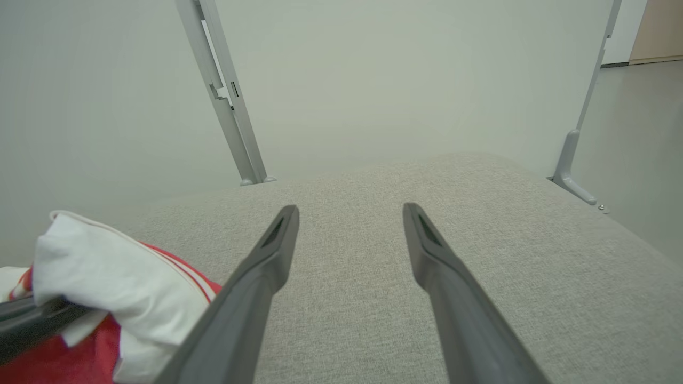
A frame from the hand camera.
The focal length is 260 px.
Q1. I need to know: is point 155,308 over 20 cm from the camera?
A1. Nope.

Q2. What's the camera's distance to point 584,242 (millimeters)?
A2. About 249 mm.

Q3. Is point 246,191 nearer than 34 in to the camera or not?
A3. Yep.

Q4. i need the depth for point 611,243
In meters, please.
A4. About 0.241 m.

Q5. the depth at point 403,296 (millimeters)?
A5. About 224 mm.

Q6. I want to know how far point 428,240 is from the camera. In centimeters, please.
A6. About 8.8 cm.

